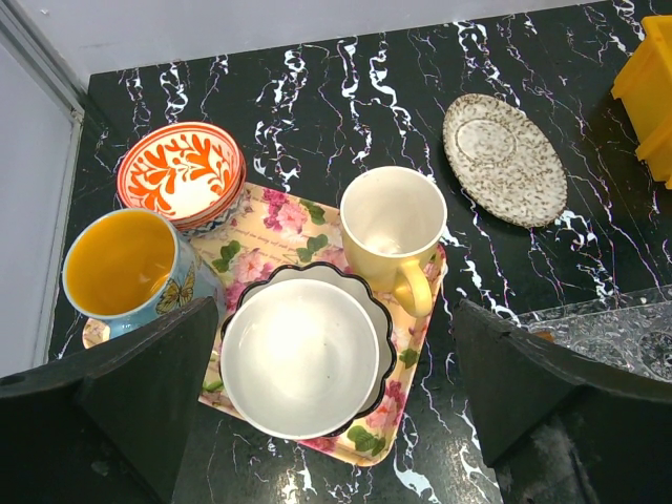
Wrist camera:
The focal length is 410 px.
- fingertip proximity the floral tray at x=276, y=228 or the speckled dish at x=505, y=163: the floral tray
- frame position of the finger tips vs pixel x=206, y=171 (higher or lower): lower
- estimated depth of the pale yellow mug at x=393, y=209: 361 mm
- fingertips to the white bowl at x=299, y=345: 210 mm
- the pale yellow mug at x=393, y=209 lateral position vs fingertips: 50 mm to the right
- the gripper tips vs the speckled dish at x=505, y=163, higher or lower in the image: lower
